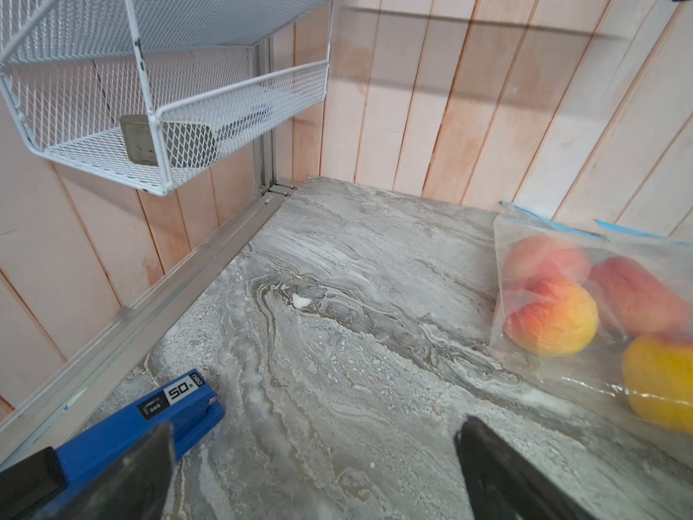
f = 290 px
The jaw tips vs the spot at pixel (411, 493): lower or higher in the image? Higher
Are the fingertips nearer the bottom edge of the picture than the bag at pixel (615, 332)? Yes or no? Yes
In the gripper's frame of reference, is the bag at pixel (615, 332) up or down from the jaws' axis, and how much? Down by 0.063 meters
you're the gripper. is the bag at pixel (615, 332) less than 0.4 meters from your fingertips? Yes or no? Yes
